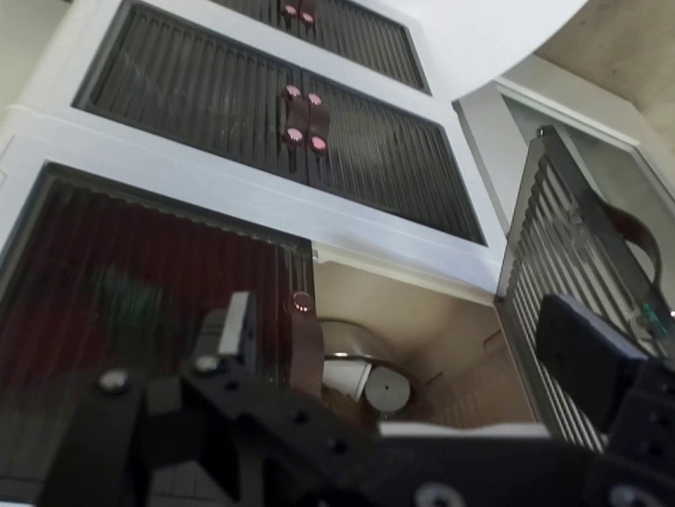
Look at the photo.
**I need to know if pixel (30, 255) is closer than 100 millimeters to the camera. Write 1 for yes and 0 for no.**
0

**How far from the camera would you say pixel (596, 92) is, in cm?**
187.1

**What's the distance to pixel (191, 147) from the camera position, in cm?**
40.7

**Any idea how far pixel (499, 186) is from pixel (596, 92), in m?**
1.088

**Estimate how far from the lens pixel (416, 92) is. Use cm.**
68.4

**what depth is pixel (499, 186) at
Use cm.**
105.2

